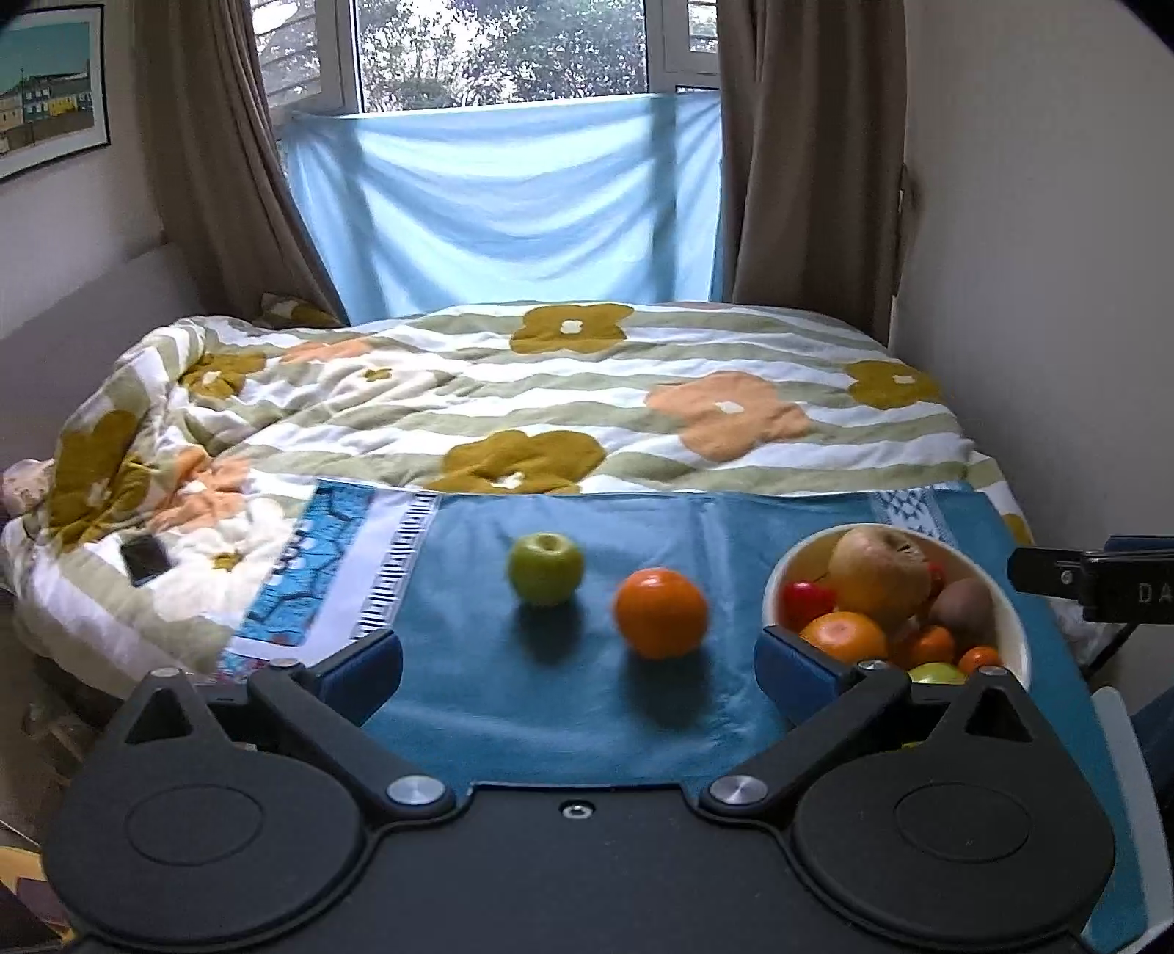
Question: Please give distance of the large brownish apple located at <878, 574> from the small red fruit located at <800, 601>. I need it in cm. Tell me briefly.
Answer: Around 5.5 cm, point to point.

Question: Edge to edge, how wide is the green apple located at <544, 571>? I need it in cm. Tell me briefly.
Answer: Close to 5.0 cm.

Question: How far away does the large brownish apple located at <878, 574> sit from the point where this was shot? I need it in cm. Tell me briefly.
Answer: Around 30.3 cm.

